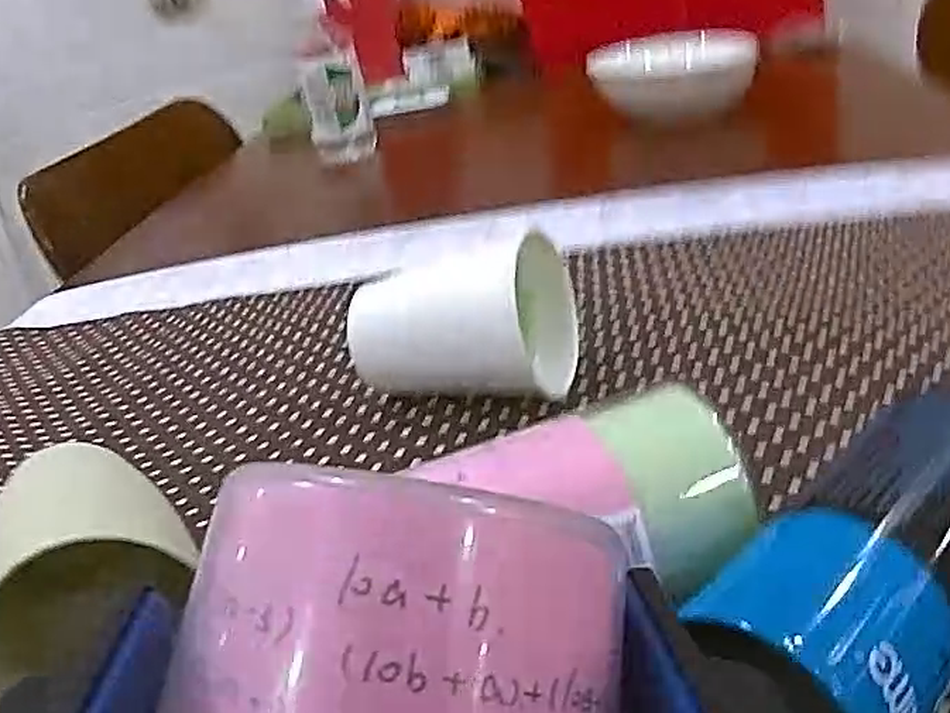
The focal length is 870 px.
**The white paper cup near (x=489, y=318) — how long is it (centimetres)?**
10.8 cm

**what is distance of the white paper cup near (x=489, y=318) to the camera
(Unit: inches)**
14.1 in

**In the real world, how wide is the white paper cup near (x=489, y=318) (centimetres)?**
6.1 cm

